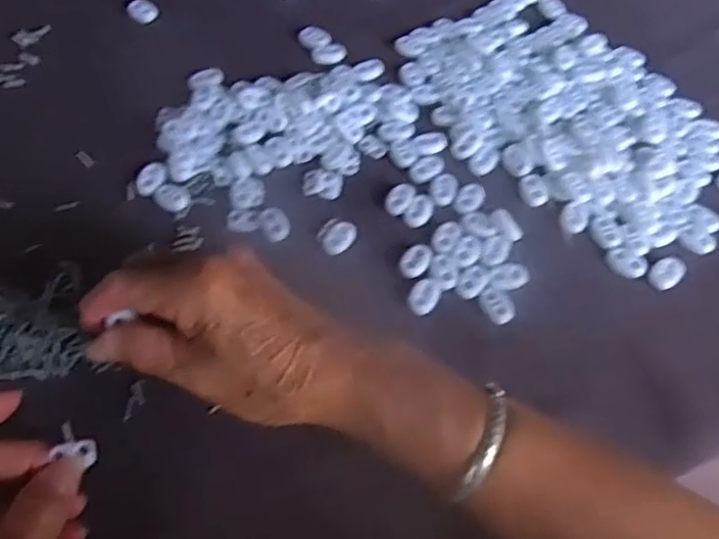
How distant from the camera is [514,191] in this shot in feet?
1.498

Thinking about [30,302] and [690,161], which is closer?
[30,302]

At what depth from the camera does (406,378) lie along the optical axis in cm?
30.3

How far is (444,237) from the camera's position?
1.413 feet

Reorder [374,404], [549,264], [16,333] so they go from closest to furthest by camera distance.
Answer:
1. [374,404]
2. [16,333]
3. [549,264]

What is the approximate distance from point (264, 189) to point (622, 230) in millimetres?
225

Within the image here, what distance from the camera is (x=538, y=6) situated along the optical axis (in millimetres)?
559

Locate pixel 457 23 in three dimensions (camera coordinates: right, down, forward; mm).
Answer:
(75, -190, 536)

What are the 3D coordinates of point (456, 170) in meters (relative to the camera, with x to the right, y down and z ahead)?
(0.064, -0.066, 0.469)

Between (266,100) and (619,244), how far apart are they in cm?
24.8

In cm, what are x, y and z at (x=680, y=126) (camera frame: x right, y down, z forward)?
(22.5, -10.1, 49.6)

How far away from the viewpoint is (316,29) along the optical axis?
521 millimetres

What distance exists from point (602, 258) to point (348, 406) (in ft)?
0.693

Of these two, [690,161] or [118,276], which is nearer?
[118,276]

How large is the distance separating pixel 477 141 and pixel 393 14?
0.146 m

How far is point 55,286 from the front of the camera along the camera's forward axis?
15.22 inches

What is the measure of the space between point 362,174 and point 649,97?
8.78 inches

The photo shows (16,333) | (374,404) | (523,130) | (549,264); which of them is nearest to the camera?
(374,404)

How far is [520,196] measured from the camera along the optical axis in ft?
1.491

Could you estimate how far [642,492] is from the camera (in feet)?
0.971

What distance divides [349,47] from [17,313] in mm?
295

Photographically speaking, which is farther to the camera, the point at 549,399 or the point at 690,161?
the point at 690,161

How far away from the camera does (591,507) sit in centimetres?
28.9
